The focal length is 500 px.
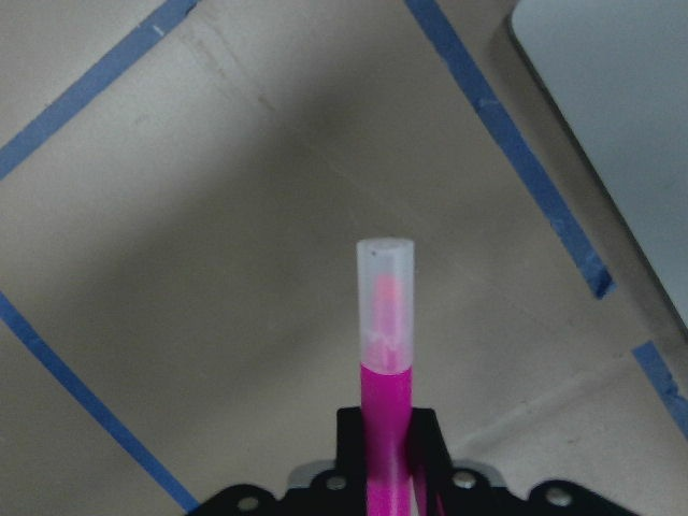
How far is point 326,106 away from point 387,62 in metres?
0.031

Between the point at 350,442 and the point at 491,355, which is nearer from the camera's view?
the point at 350,442

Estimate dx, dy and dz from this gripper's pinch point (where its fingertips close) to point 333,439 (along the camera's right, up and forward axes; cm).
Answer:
(-1.9, -3.4, 9.4)

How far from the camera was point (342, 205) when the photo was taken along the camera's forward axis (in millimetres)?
221

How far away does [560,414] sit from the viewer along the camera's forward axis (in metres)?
0.242

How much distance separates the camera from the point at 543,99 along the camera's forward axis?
203 millimetres

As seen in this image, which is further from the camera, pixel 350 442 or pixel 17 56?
pixel 17 56

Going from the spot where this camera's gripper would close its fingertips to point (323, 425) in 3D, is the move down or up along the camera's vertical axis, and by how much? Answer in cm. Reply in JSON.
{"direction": "down", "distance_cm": 2.6}

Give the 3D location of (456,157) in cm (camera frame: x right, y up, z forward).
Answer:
(4.6, 4.4, 21.2)

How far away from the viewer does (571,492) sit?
0.350 feet

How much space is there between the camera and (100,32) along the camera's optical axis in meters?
0.207

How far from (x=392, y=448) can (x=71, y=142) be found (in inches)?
7.49

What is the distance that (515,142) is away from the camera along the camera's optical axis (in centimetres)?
20.8

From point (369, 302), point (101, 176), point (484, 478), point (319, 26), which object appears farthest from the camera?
point (101, 176)

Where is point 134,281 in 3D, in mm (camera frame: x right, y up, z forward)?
(-101, -10, 237)

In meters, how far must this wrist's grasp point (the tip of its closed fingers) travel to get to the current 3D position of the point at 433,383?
0.087

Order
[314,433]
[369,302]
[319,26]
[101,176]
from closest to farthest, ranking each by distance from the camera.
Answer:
1. [369,302]
2. [319,26]
3. [101,176]
4. [314,433]

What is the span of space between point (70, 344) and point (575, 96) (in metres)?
0.257

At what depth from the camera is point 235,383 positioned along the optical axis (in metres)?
0.249

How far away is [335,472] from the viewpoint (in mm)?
117

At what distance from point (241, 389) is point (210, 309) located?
0.147ft

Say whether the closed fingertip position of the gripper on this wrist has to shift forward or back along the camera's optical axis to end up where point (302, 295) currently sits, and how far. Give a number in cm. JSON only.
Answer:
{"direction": "forward", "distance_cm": 7.4}

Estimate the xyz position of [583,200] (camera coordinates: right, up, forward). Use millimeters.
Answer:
(101, 25, 213)

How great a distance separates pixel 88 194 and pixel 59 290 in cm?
5.2

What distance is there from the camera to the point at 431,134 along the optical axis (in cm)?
21.0
